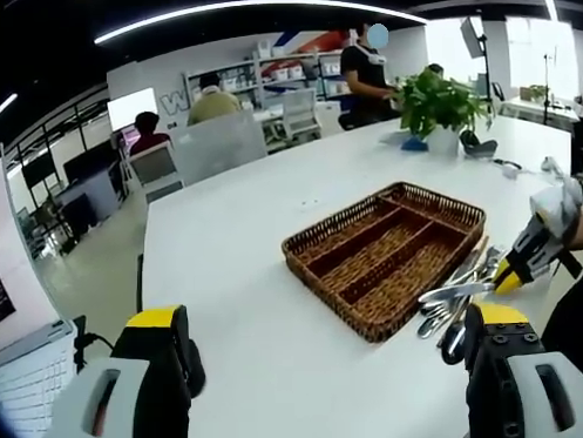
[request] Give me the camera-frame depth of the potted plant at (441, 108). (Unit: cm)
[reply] 65.8
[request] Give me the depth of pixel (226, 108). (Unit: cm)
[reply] 216.6
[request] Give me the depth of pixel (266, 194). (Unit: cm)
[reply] 80.2
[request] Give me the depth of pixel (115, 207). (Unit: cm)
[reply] 353.8
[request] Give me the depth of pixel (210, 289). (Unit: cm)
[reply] 46.4
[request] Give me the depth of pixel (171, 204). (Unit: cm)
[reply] 92.1
